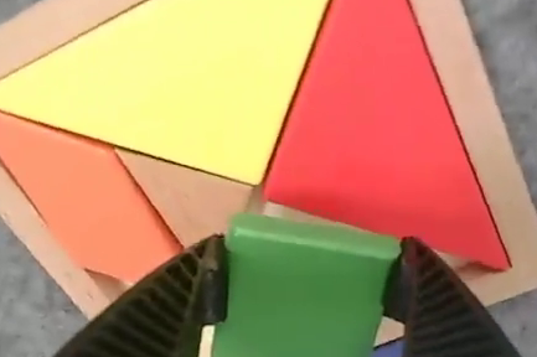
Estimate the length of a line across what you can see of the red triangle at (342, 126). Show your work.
Actual size ≈ 4.3 cm
Edges: (273, 153), (441, 88)
Size in the image = √((441 - 273)² + (153 - 88)²) = 180 px
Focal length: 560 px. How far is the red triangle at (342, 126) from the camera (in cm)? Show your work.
Distance from the camera = focal length · actual size / size in the image = 560 · 4.3 / 180 = 13.4 cm
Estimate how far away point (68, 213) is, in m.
0.14
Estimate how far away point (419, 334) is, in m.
0.10
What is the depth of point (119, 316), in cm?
9.8
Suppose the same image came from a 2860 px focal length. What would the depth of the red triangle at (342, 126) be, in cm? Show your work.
Distance from the camera = focal length · actual size / size in the image = 2860 · 4.3 / 180 = 68.3 cm
